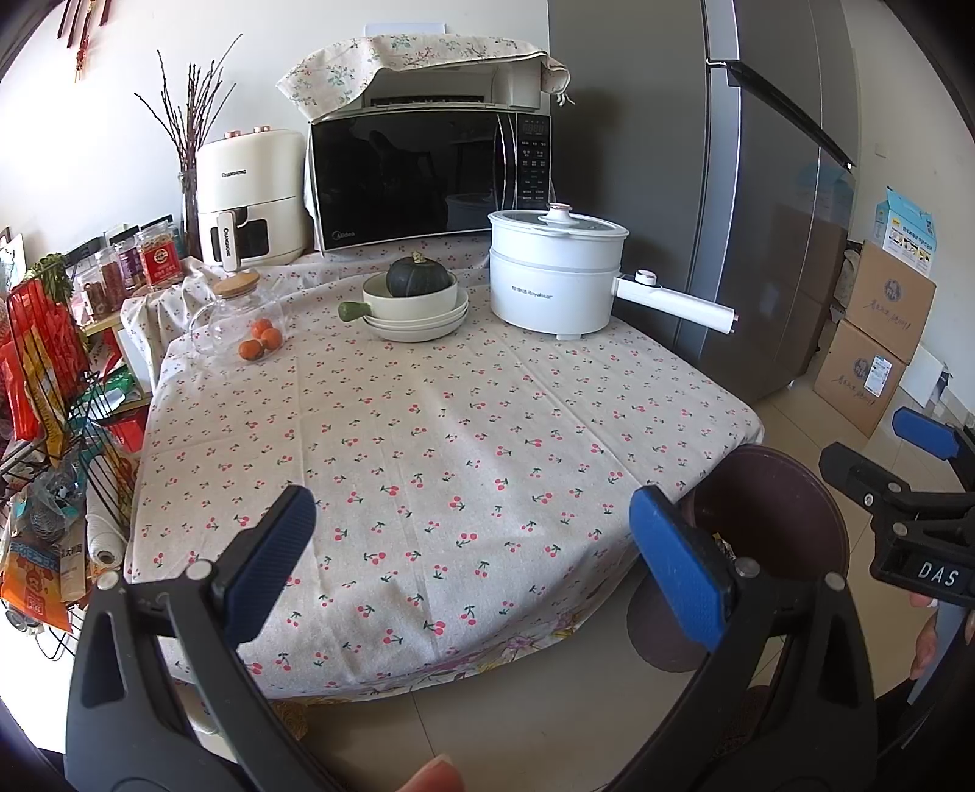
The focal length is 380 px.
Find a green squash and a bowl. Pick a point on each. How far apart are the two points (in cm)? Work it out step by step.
Green squash: pixel (411, 276), depth ≈ 54.9 cm
Bowl: pixel (384, 306), depth ≈ 53.6 cm
Difference across the image ≈ 6.2 cm
Depth difference = 54.9 - 53.6 = 1.3 cm
Straight-line distance = sqrt(difference across the image^2 + depth difference^2) = sqrt(6.2^2 + 1.3^2) = 6.3 cm
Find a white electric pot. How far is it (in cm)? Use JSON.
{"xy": [556, 279], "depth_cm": 53.0}
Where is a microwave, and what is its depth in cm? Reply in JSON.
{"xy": [404, 172], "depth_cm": 58.1}
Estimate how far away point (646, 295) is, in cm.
53.1
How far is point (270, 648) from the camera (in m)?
0.202
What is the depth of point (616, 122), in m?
0.630
